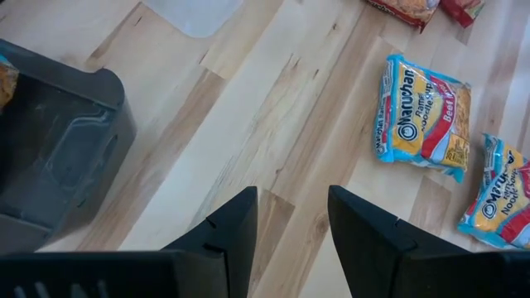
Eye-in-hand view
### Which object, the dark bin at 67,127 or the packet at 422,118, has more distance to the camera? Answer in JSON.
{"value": "packet"}

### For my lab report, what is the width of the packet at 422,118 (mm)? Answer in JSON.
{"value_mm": 103}

